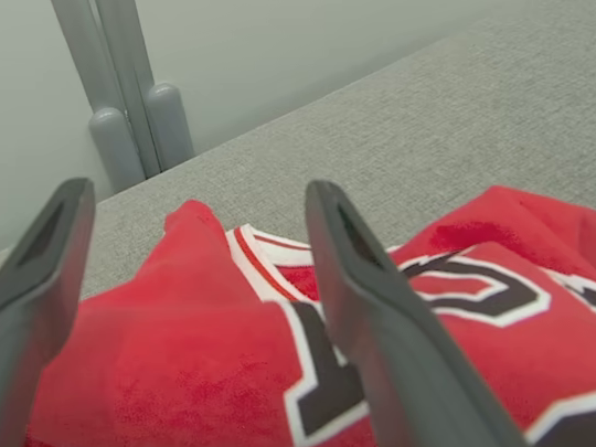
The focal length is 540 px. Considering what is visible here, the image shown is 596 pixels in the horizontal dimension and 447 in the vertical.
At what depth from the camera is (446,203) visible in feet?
0.932

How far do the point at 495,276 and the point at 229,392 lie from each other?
0.239ft

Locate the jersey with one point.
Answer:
[197, 374]

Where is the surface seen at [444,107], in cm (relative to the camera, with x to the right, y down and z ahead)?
(8.8, -7.2, 34.9)

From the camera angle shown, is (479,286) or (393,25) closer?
(479,286)

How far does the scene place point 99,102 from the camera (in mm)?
527

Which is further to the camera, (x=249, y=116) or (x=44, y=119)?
(x=249, y=116)

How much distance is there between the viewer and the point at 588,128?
32.4 centimetres

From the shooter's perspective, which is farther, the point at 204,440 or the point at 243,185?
the point at 243,185

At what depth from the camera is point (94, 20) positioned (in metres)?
0.468

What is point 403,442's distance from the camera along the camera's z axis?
70 millimetres

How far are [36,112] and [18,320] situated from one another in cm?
49.2

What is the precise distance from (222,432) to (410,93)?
296 mm

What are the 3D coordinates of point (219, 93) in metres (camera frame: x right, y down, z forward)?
(-0.088, -0.149, 0.604)

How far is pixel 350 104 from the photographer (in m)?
0.361

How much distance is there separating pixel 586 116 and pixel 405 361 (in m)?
0.306

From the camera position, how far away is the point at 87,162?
0.562 m

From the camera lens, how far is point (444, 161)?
0.308m
